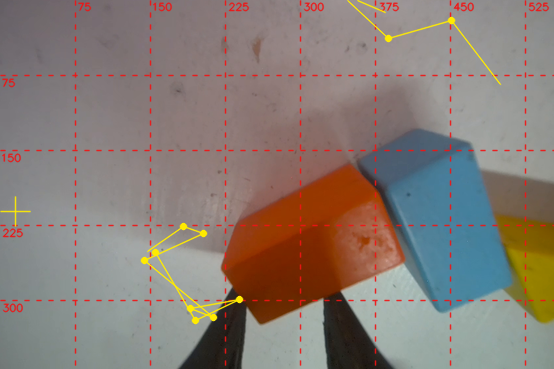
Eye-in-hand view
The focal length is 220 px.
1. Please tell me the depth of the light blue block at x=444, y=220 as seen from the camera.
About 7.3 cm.
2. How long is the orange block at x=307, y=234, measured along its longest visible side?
About 6.0 cm.
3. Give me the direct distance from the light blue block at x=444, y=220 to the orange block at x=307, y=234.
About 4.6 cm.
